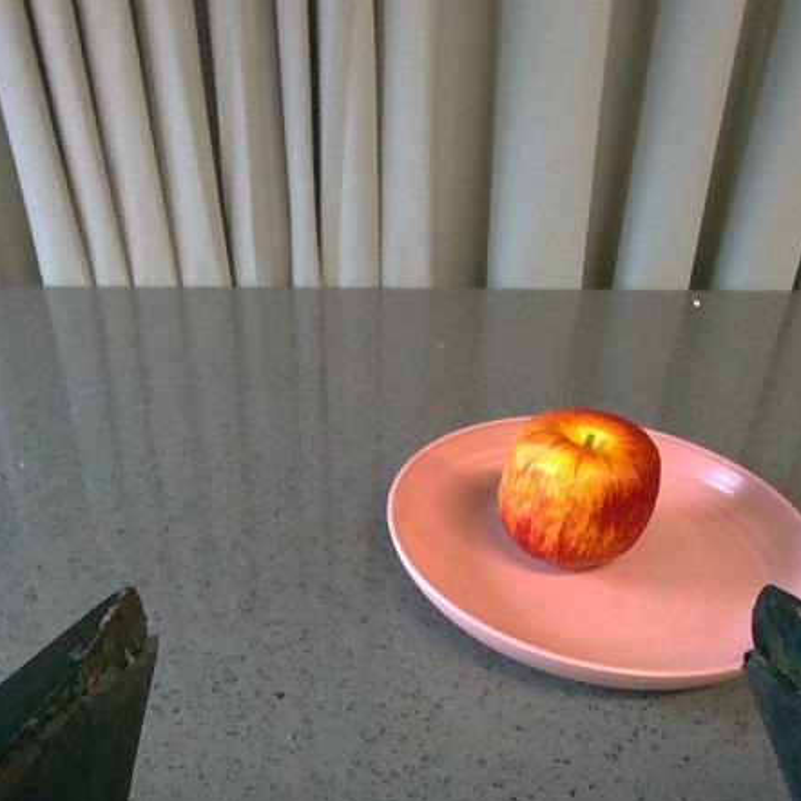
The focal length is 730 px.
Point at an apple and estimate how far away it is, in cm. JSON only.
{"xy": [579, 488], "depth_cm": 30.2}
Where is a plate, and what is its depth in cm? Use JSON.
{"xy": [700, 615], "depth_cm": 31.3}
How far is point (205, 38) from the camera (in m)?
0.613
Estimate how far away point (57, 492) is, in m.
0.397
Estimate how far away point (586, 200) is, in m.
0.681
